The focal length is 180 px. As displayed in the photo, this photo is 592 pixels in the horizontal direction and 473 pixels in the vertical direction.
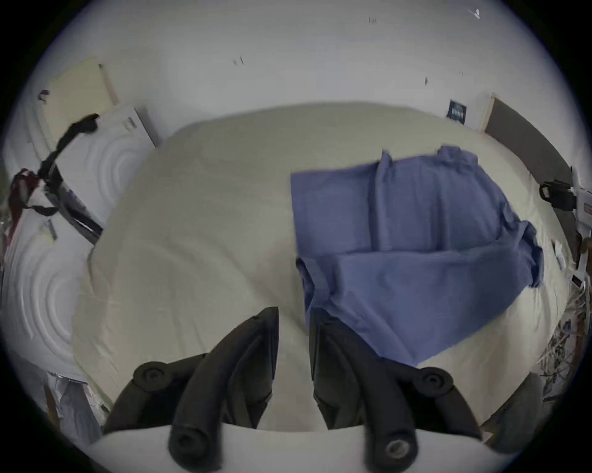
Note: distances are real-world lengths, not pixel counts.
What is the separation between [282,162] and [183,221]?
0.24m

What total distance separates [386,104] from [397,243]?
87.4 centimetres

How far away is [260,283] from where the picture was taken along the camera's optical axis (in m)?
0.22

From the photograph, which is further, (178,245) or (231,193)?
(231,193)

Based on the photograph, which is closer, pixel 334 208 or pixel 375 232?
pixel 375 232

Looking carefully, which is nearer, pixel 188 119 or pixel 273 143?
pixel 273 143

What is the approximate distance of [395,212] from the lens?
24.5 cm

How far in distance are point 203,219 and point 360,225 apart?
269mm

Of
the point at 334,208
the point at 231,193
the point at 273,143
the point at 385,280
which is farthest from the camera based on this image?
the point at 273,143

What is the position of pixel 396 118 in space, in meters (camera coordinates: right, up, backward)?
(0.391, 0.465, -0.507)

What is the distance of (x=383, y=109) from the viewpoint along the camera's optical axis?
1.887 feet

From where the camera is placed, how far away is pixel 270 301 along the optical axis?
20.7 cm

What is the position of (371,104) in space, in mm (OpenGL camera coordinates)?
(357, 634, -625)

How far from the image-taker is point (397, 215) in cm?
24.2

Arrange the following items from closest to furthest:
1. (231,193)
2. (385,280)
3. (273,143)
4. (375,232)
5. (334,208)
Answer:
(385,280), (375,232), (334,208), (231,193), (273,143)

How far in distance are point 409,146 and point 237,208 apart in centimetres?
47.0

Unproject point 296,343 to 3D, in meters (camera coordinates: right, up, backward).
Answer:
(0.000, -0.123, -0.178)

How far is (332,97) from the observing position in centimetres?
68.2

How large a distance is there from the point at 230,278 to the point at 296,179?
20.8 cm

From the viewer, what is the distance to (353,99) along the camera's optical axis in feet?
2.22

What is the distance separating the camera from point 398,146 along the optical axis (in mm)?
375

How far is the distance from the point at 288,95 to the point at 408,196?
0.80 metres

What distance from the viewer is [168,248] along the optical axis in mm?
268
